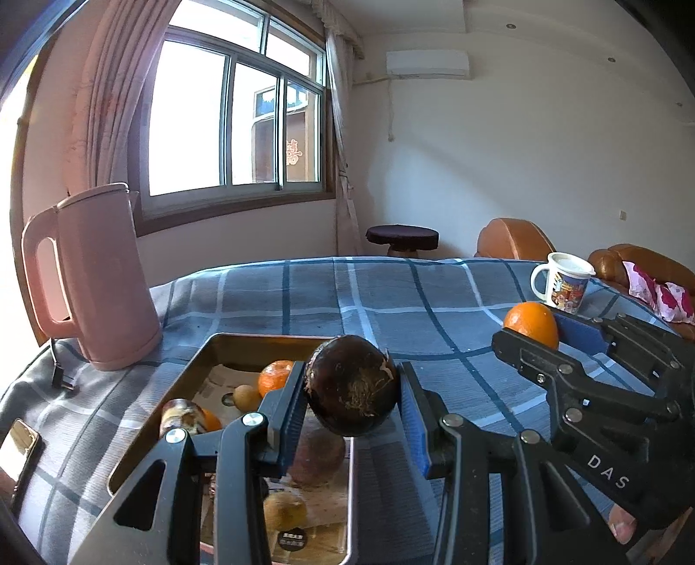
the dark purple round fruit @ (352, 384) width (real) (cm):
4.0
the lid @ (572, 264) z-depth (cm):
36.9
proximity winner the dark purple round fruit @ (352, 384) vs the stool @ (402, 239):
dark purple round fruit
